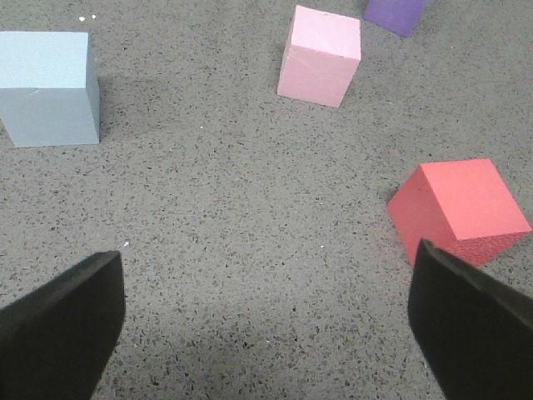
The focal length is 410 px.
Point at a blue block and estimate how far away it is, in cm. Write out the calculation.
Location: (48, 83)
Edge pixels: (49, 32), (49, 145)
Apparent size = 145 - 32 = 113 px
Real size ≈ 8.3 cm
Distance = focal length × real size / apparent size = 410 × 8.3 / 113 = 30.1 cm
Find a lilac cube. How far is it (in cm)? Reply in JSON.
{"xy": [396, 16], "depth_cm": 47.4}
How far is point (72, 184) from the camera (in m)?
0.30
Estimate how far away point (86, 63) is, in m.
0.29
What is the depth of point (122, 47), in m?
0.40
